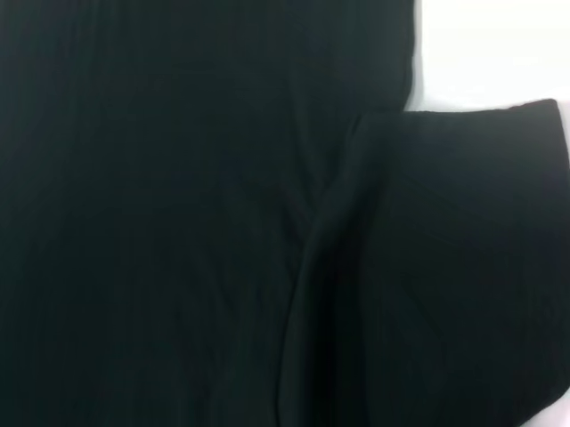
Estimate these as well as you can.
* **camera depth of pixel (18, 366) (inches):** 13.6
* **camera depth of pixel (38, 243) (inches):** 14.8
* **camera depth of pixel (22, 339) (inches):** 13.8
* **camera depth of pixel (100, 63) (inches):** 16.2
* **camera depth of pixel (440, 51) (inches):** 11.1
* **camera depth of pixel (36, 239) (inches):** 14.9
